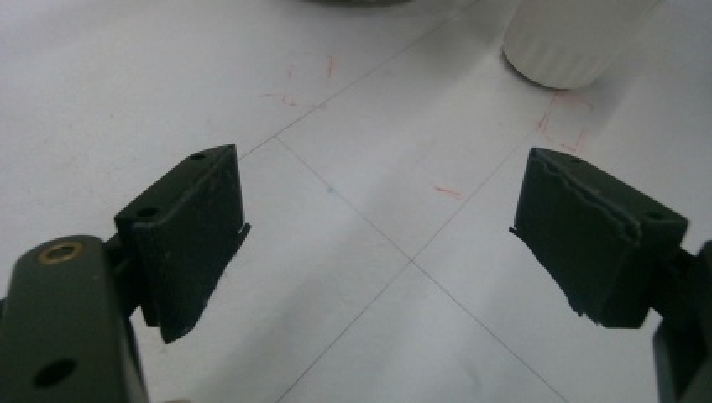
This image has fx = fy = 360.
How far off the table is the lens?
The camera is at 145 mm.
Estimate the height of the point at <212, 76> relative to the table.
Its height is 0 mm.
